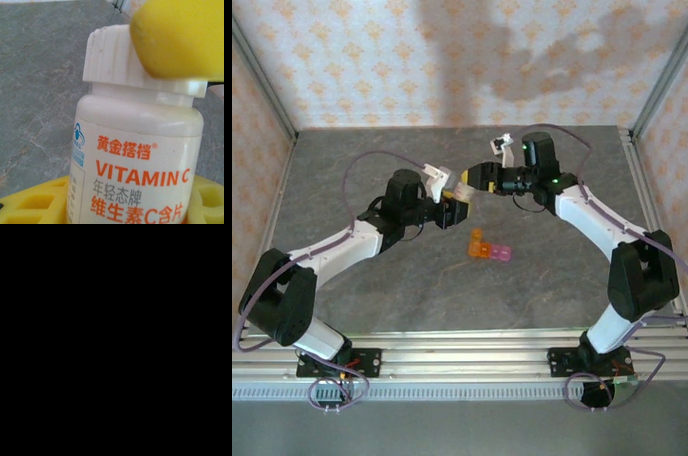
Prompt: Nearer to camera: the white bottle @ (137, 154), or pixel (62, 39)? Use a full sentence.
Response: In the depth comparison of the white bottle @ (137, 154) and pixel (62, 39), the closer one is the white bottle @ (137, 154).

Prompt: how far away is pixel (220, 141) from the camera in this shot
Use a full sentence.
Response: The z-distance from the camera to pixel (220, 141) is 43.2 cm.

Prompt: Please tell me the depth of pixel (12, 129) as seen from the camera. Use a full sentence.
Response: The camera is separated from pixel (12, 129) by 27.3 cm.

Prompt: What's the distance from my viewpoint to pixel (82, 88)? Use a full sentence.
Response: Pixel (82, 88) sits 36.8 cm from the camera.

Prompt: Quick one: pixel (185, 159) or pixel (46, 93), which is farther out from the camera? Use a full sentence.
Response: Of pixel (46, 93) and pixel (185, 159), the camera is farther from pixel (46, 93).

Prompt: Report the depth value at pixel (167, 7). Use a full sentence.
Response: Looking through the camera, pixel (167, 7) is about 3.4 cm away.

